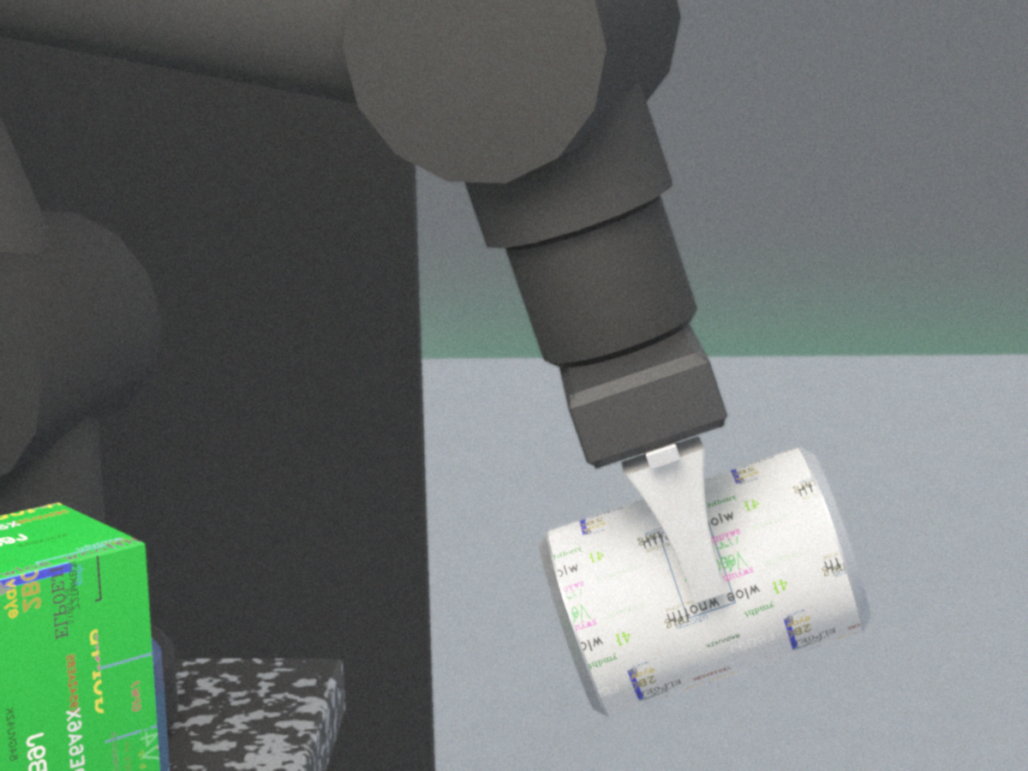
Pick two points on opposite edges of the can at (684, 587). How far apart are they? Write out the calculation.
Physical size ≈ 10.9 cm
Endpoints: (563, 628), (847, 534)
Size in pixels = √((847 − 563)² + (628 − 534)²) = 299 px
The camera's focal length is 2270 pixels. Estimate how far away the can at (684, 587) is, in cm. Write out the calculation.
Distance = focal length × physical size ÷ size in pixels = 2270 × 10.9 ÷ 299 = 82.8 cm
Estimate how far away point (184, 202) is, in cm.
129.8
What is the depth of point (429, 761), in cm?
137.9
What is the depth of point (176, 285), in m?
1.311
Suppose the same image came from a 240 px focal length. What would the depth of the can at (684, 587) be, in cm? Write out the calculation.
Distance = focal length × physical size ÷ size in pixels = 240 × 10.9 ÷ 299 = 8.7 cm
